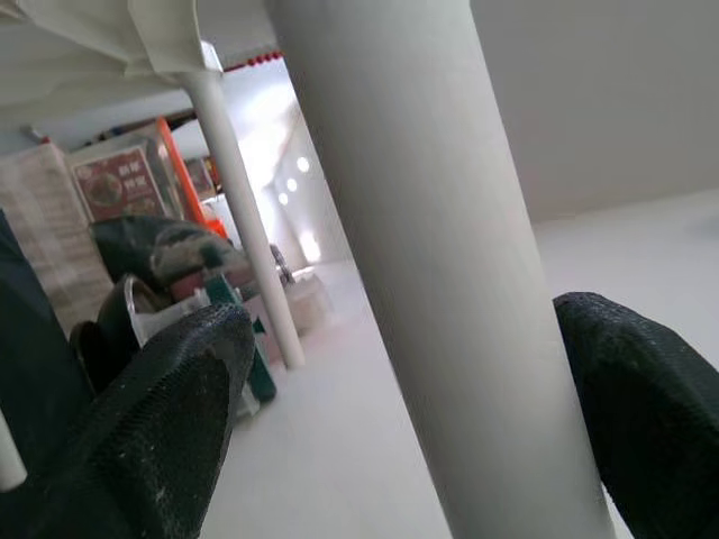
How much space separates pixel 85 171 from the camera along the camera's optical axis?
3.705 ft

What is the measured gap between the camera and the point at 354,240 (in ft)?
0.25

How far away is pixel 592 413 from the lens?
0.08 m

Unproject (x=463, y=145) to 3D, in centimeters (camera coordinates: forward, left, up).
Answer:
(6.7, -1.5, 1.7)

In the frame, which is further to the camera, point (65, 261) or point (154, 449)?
point (65, 261)

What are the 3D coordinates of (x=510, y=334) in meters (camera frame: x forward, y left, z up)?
(0.071, -0.023, -0.011)

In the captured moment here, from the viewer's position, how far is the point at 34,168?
1083 mm

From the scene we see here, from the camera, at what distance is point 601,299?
88 mm

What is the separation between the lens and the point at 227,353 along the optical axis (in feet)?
0.28

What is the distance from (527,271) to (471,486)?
0.04 meters

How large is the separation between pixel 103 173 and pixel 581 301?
1.28 metres

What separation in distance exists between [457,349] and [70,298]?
1226mm

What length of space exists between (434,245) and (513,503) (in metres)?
0.05

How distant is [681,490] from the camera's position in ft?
0.20

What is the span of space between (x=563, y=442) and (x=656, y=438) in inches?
0.55

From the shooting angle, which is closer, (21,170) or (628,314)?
(628,314)

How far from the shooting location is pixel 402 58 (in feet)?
0.21

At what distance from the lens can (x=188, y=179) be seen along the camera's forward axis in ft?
4.00

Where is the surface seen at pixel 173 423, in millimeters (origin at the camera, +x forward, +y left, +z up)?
(66, 27, -24)

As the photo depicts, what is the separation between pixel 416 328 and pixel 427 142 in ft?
0.10
